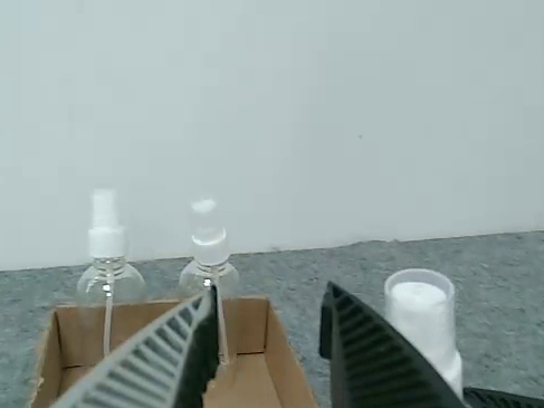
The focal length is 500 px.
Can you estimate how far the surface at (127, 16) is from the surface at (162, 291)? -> Best guess: 9.7 in.
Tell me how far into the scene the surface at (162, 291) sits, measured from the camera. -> It's 18.7 in away.
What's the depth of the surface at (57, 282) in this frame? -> It's about 18.6 in away.
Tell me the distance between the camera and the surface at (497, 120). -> Roughly 23.5 in from the viewpoint.
